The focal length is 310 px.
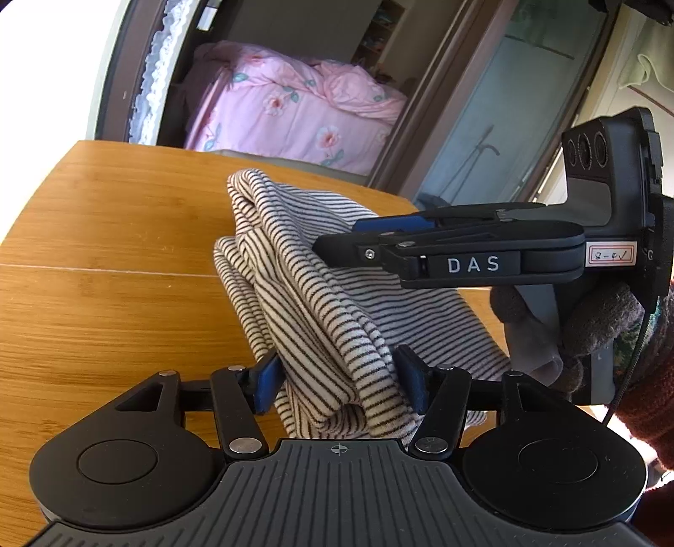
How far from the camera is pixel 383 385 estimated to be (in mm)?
113

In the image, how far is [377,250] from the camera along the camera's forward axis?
14.8 centimetres

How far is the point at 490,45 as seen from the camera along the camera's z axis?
64.6cm

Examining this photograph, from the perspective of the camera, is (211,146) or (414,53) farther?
(414,53)

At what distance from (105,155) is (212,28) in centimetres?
355.5

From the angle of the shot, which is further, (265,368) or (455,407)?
(265,368)

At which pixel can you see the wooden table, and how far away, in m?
(105,252), 0.188 m

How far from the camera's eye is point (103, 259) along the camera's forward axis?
18.3 cm

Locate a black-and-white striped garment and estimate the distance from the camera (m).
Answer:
[319,303], 0.129 m

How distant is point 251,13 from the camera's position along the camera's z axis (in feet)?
7.08

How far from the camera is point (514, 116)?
4.075 ft

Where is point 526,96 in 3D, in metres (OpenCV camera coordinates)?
(0.935, -0.881, 1.164)

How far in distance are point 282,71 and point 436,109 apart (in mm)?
633

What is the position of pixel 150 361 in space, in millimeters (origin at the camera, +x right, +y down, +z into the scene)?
(-103, 48, 149)

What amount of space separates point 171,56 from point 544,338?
0.91 m

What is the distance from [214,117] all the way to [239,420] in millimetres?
1228

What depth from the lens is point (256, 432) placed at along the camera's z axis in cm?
6.6

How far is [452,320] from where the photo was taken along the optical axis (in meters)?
0.17

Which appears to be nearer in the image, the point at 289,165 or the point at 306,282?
the point at 306,282
